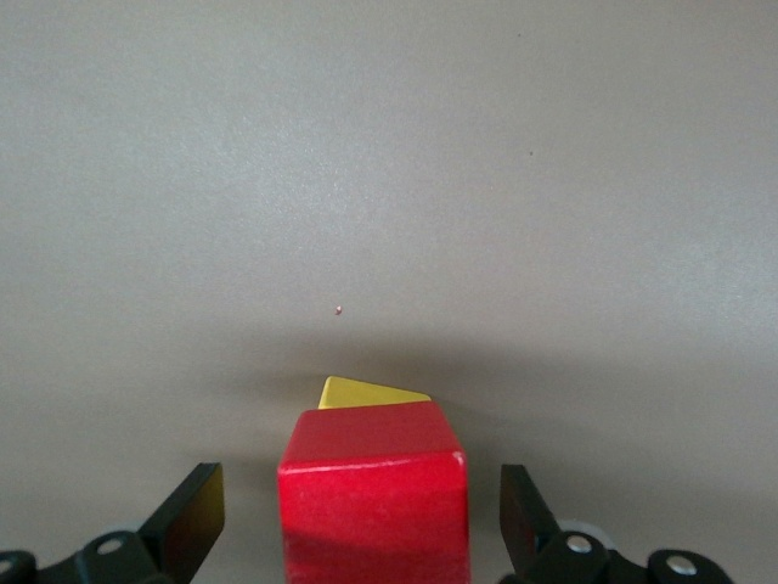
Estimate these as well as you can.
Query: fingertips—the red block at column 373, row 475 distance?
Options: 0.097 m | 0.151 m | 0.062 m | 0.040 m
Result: 0.040 m
